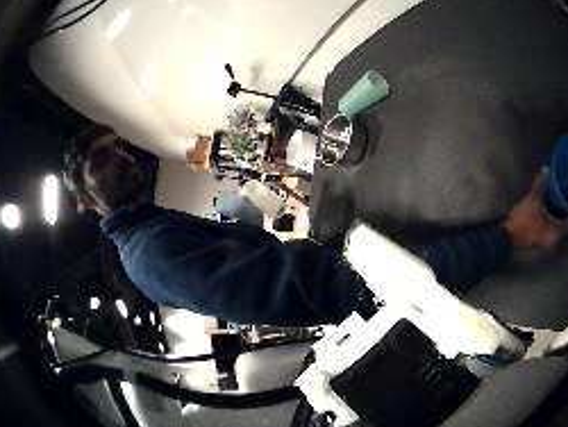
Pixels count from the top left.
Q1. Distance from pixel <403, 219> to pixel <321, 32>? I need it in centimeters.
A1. The distance is about 87 centimeters.

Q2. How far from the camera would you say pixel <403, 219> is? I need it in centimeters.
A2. Approximately 36 centimeters.

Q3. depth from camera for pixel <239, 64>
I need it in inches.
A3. Somewhere near 33 inches.

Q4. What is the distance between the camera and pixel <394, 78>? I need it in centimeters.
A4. Roughly 36 centimeters.

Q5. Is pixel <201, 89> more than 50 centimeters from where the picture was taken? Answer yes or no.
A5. Yes

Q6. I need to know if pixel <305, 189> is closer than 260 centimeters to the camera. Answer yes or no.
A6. Yes

